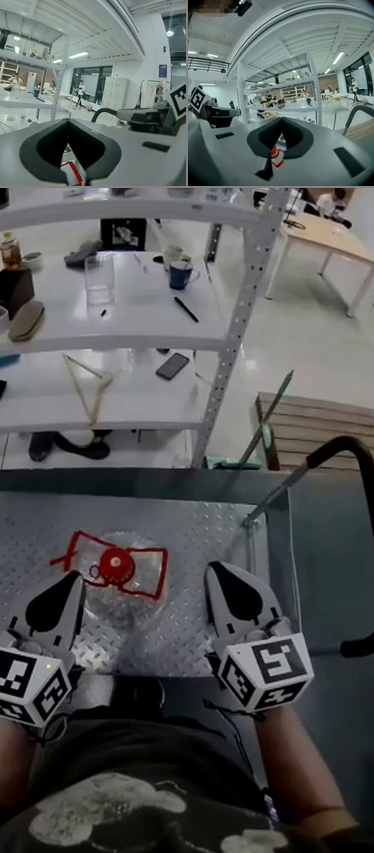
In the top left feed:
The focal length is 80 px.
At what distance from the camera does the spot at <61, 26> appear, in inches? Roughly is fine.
The camera is 71 in from the spot at <61, 26>.
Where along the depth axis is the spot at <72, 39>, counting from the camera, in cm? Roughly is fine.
252 cm from the camera.
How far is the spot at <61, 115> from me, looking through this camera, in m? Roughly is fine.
Roughly 3.10 m.
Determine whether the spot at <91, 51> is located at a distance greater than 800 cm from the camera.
nope
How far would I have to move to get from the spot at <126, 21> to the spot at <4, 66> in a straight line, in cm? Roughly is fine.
Looks like 624 cm.
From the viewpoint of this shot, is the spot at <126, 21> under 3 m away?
yep
